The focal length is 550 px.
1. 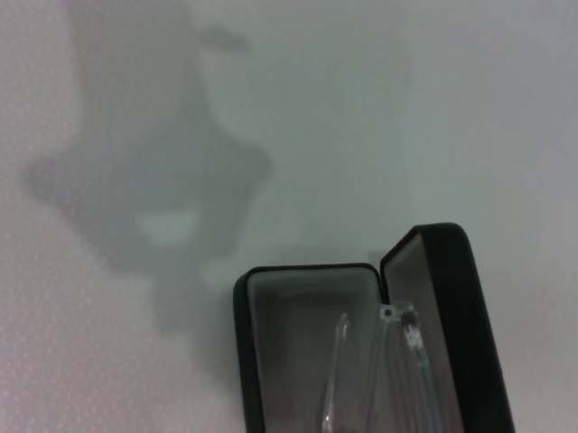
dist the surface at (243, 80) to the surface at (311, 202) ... 6.5 cm.
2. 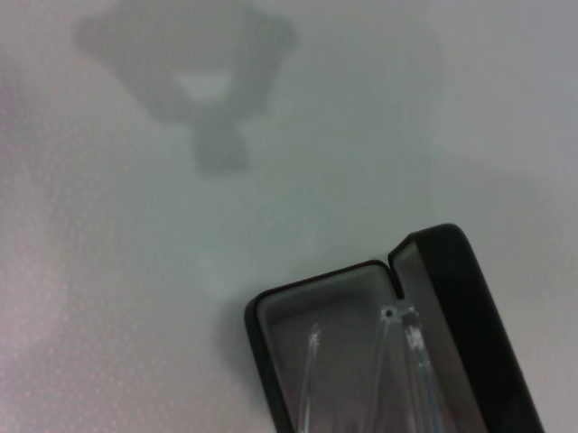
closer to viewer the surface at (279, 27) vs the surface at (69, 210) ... The surface at (69, 210).
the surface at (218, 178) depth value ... 22.8 cm.
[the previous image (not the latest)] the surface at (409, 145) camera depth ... 28.7 cm.
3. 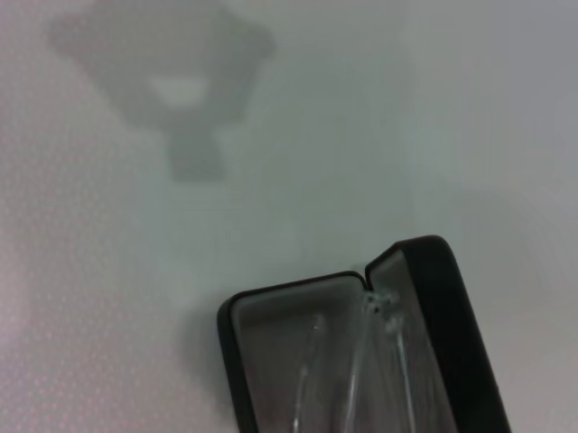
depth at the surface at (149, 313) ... 20.2 cm.
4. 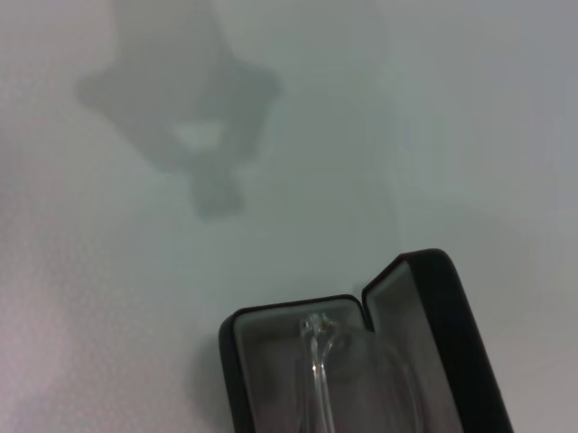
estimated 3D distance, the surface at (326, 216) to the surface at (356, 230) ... 1.8 cm.
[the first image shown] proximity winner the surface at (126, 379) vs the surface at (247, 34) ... The surface at (126, 379).
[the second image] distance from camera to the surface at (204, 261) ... 21.5 cm.
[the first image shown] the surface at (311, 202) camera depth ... 25.0 cm.
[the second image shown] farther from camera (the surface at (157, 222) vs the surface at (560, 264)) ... The surface at (560, 264).
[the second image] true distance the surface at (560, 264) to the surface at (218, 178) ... 19.0 cm.
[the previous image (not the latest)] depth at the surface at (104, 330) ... 19.3 cm.
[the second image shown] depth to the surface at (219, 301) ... 21.3 cm.
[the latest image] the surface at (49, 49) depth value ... 24.1 cm.
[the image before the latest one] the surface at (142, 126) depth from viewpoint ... 22.2 cm.
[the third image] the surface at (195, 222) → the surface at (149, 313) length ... 4.1 cm.
